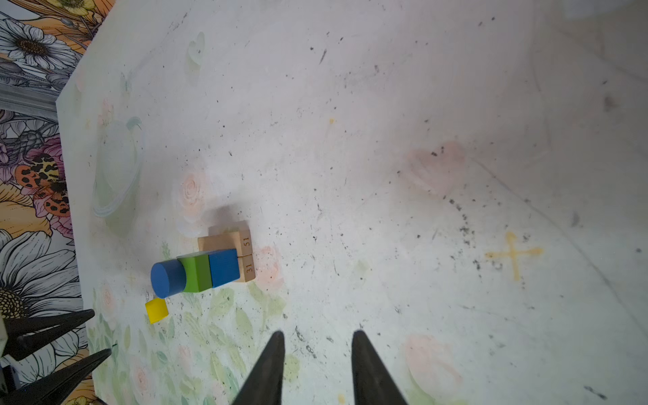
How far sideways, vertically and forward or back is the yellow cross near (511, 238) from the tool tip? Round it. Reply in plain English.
5 inches to the right, 1 inch up and 2 inches forward in the hand's frame.
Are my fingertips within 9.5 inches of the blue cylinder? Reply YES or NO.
YES
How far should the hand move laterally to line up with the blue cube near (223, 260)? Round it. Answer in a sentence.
It comes to 4 inches to the left.
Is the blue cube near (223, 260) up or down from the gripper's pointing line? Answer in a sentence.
In the end effector's frame, the vertical direction toward the blue cube near (223, 260) is down.
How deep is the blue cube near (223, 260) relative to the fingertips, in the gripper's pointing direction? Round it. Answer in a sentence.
The blue cube near (223, 260) is 5 inches ahead.
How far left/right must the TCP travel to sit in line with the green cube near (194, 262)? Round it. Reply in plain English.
Roughly 4 inches to the left for the green cube near (194, 262).
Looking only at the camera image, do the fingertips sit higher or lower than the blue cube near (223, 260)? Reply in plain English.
The fingertips are lower in the camera image.
